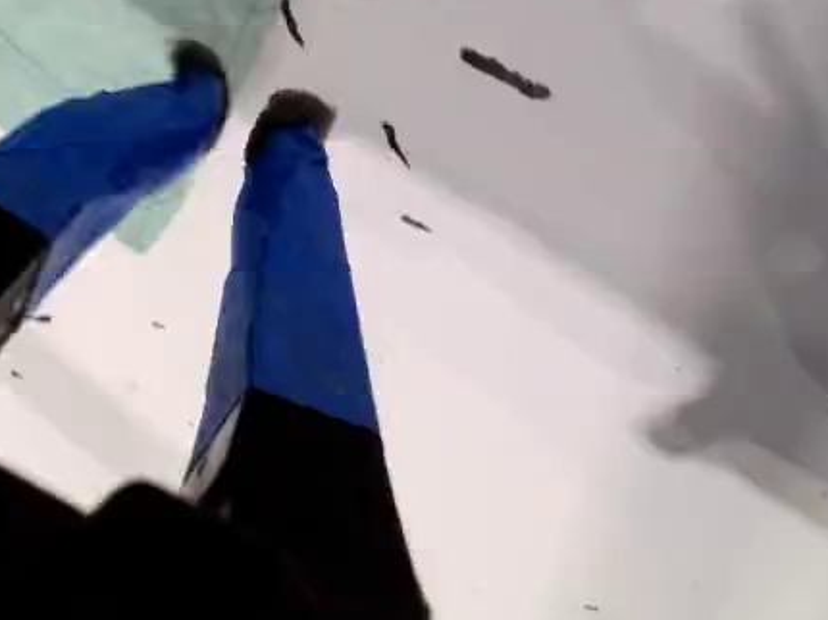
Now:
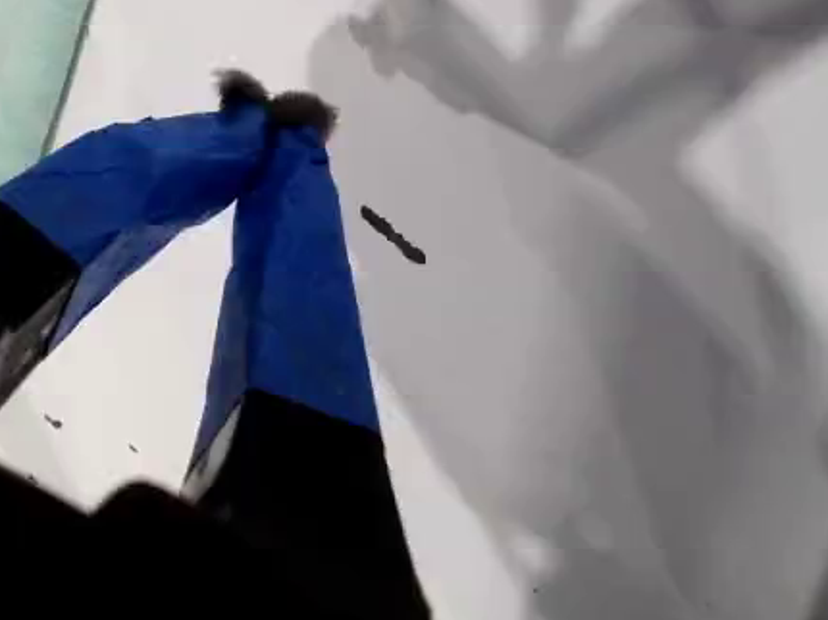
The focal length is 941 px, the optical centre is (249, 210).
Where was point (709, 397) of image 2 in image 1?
out of view
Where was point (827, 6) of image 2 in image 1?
out of view
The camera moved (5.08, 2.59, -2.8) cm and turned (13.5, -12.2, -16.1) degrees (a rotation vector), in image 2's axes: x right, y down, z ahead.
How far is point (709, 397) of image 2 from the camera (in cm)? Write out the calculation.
In image 1: out of view, so can't triangulate
Estimated depth ≈ 15.0 cm
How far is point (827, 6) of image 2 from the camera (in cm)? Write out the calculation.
In image 1: out of view, so can't triangulate
Estimated depth ≈ 12.6 cm
